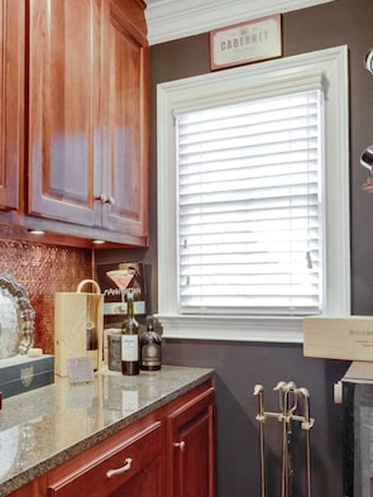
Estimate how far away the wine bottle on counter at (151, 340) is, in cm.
229.3
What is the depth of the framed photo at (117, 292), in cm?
248.6
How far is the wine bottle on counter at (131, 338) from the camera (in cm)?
221.9
